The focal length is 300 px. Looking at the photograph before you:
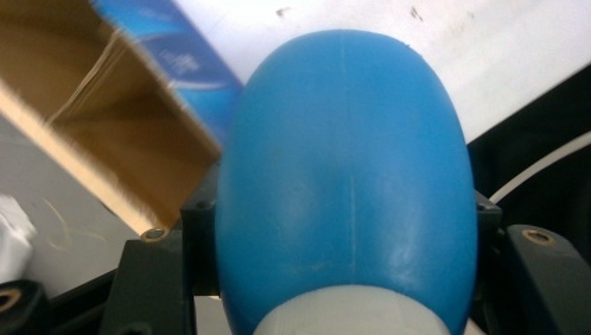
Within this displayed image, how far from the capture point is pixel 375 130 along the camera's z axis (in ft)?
0.220

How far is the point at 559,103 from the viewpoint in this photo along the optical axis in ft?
1.421

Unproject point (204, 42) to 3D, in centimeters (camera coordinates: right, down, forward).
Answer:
(-10.3, -14.0, 33.8)

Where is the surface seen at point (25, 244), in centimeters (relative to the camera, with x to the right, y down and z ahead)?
(-120.8, 34.5, 134.4)

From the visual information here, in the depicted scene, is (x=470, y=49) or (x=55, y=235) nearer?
(x=470, y=49)

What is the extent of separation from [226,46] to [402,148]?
332 millimetres

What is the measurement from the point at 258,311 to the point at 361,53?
67mm

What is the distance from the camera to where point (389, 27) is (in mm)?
328

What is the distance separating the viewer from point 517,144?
459mm

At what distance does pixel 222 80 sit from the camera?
31.1 centimetres

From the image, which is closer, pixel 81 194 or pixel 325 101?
pixel 325 101

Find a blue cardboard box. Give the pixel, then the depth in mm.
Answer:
[105, 126], 272 mm

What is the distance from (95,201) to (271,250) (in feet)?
4.649

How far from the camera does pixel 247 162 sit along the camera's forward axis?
0.232 feet

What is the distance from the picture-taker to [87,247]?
1312 millimetres

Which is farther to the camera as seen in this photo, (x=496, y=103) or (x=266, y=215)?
(x=496, y=103)

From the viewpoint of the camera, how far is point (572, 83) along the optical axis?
414 mm

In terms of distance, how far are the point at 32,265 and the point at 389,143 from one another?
186.5 centimetres
